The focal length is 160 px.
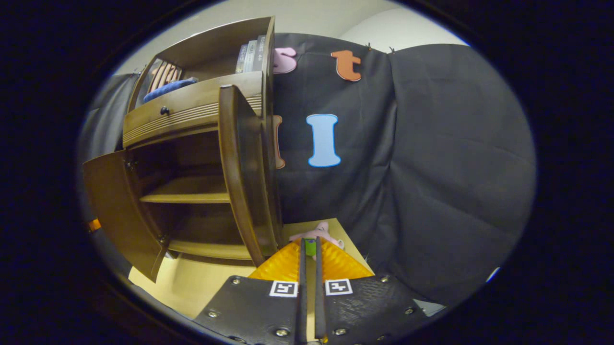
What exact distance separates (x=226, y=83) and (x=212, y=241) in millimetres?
708

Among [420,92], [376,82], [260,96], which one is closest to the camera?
[260,96]

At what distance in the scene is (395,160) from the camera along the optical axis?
83.1 cm

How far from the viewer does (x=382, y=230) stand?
100.0 centimetres

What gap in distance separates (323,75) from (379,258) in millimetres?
1522

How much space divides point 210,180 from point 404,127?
104.8cm

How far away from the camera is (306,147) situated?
747 millimetres

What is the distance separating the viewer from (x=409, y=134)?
2.275 ft

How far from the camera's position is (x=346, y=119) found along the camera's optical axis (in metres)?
0.735

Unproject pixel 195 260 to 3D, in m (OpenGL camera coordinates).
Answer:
(-0.528, -0.456, -0.479)

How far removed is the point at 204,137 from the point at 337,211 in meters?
0.874

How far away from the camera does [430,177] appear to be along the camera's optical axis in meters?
0.610

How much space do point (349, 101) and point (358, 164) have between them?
399 millimetres

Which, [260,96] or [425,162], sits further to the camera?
[425,162]

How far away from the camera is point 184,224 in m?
0.629

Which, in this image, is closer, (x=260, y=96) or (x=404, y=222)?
(x=260, y=96)

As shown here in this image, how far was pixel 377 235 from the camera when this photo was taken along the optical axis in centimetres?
103.8

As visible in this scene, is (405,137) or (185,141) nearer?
(185,141)

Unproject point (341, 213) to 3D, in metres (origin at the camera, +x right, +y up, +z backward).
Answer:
(0.219, -0.266, -0.919)

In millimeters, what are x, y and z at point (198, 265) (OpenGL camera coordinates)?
(-497, -464, -454)

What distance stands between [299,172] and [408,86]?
33.66 inches

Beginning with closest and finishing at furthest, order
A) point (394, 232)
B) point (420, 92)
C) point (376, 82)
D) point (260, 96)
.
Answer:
point (260, 96) → point (420, 92) → point (376, 82) → point (394, 232)

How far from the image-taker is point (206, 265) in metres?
0.475
